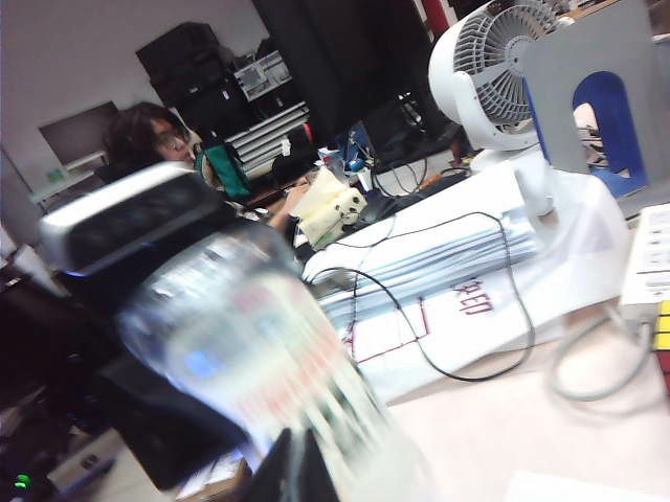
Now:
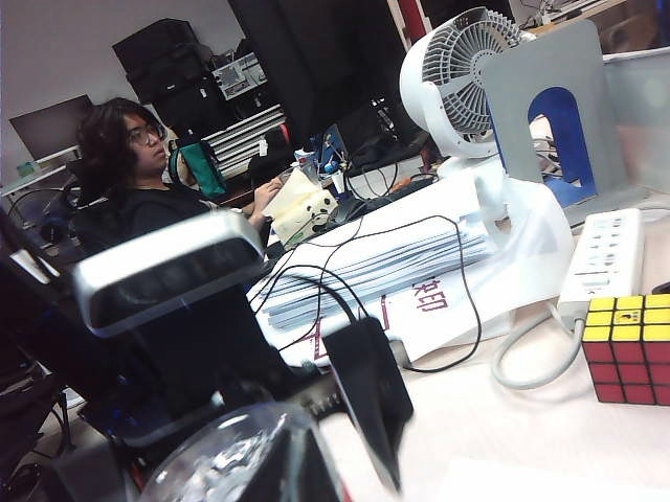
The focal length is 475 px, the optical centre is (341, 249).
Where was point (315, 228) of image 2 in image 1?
[344, 228]
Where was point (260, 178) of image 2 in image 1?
[284, 178]
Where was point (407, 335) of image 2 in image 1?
[450, 340]
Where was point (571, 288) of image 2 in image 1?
[632, 288]
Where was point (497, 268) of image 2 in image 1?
[547, 267]
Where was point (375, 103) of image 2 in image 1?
[401, 96]
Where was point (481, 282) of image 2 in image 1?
[530, 283]
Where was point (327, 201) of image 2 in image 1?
[355, 199]
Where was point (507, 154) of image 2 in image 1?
[550, 144]
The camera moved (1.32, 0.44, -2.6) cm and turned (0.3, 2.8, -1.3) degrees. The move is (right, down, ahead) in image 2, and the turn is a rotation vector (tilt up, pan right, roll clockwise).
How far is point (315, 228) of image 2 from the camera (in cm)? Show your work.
In image 1: (344, 228)
Lens distortion: small
Corrected for the turn = (344, 228) rotated by (-0.3, -2.8, 1.3) degrees = (321, 230)
Disparity in x = 321 - 315 = 6 px, too small to triangulate
Depth: about 91.2 cm
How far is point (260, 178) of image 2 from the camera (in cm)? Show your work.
In image 1: (284, 178)
Lens distortion: small
Corrected for the turn = (284, 178) rotated by (-0.3, -2.8, 1.3) degrees = (262, 179)
Disparity in x = 262 - 260 = 2 px, too small to triangulate
Depth: about 263.4 cm
